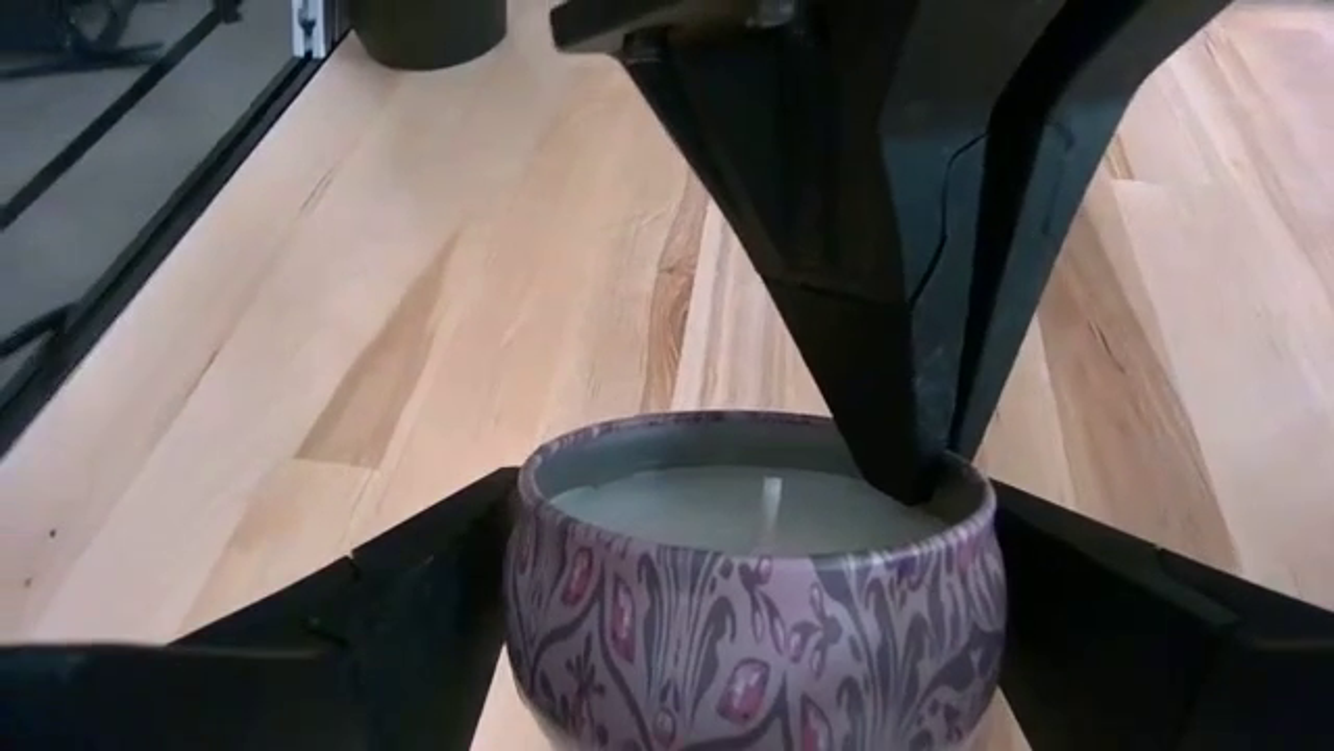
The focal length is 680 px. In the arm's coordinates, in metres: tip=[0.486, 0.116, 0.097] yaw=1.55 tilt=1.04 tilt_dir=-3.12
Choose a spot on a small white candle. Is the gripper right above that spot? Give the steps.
Small white candle: at (730, 510)
Going straight down, the gripper lands at: (746, 492)
Offset right in the image ≈ -0.003 m
Offset up in the image ≈ -0.010 m
Image right, in the arm's axes = (cos(yaw), sin(yaw)) = (cos(1.55), sin(1.55)) = (0.021, 1.000)
Image up, in the arm's axes = (-sin(yaw), cos(yaw)) = (-1.000, 0.021)
Move = offset right * image right + offset up * image up = -0.003 * (0.021, 1.000) + (-0.010) * (-1.000, 0.021) = (0.010, -0.003) m
New position = tip + move = (0.486, 0.116) + (0.010, -0.003) = (0.496, 0.113) m
Distance to move = sqrt(0.010^2 + (-0.003)^2) = 0.010 m
Lined up (within 0.02 m)? 0.010 < 0.02, so yes
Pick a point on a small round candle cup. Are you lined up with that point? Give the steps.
Small round candle cup: at (780, 626)
Going straight down, the gripper lands at: (746, 492)
Offset right in the image ≈ 0.001 m
Offset up in the image ≈ -0.034 m
Image right, in the arm's axes = (cos(yaw), sin(yaw)) = (cos(1.55), sin(1.55)) = (0.021, 1.000)
Image up, in the arm's axes = (-sin(yaw), cos(yaw)) = (-1.000, 0.021)
Move = offset right * image right + offset up * image up = 0.001 * (0.021, 1.000) + (-0.034) * (-1.000, 0.021) = (0.034, 0.000) m
New position = tip + move = (0.486, 0.116) + (0.034, 0.000) = (0.520, 0.116) m
Distance to move = sqrt(0.034^2 + 0.000^2) = 0.034 m
Lined up (within 0.02 m)? 0.034 >= 0.02, so no
